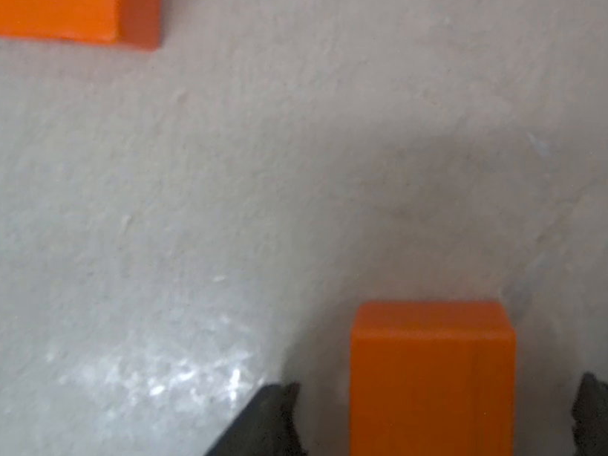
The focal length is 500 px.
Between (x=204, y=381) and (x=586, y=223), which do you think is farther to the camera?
(x=204, y=381)

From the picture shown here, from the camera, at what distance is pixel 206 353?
0.11 m

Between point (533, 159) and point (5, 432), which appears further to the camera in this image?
point (5, 432)

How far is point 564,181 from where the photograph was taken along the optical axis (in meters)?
0.09

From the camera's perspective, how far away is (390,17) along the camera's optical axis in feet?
0.30

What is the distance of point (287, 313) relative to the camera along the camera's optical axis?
0.11 m

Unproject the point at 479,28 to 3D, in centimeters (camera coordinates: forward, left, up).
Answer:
(8.7, -3.3, 3.5)

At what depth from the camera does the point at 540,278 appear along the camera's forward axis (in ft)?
0.31

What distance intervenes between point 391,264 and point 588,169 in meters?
0.04

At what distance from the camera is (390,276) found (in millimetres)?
101

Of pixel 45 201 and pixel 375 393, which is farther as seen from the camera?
pixel 45 201

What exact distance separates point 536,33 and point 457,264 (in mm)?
45

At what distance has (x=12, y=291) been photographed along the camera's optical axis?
116 mm

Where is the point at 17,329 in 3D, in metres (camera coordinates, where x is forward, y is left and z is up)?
(0.117, 0.052, -0.016)

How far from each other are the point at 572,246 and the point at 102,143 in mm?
93

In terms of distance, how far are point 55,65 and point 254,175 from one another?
4.1 centimetres

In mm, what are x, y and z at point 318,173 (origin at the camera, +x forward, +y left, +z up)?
(99, -3, 10)

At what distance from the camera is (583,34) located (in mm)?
83

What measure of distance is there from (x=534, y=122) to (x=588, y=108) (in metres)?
0.01

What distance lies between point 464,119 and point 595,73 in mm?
27

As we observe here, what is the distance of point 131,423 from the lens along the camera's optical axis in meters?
0.12
